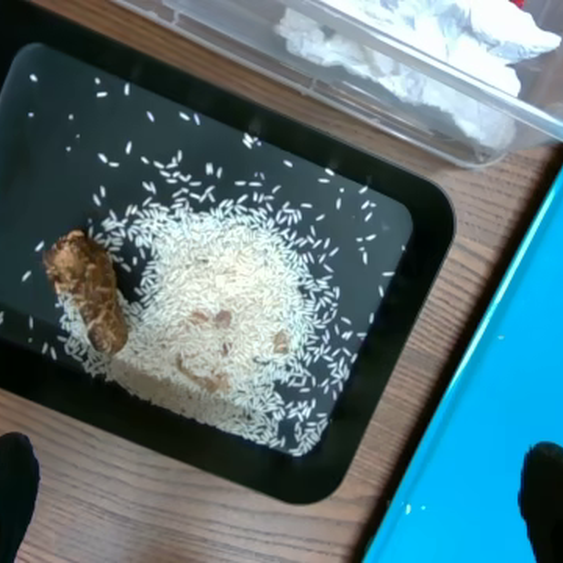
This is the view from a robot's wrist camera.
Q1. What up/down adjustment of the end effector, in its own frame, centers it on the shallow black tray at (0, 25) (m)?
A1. 0.077 m up

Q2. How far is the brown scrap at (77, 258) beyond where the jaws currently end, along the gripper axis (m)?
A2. around 0.177 m

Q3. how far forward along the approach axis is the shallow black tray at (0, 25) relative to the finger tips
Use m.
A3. around 0.221 m

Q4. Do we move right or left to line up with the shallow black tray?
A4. left

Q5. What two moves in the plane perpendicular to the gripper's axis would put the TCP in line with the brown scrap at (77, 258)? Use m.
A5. 0.108 m left, 0.035 m down

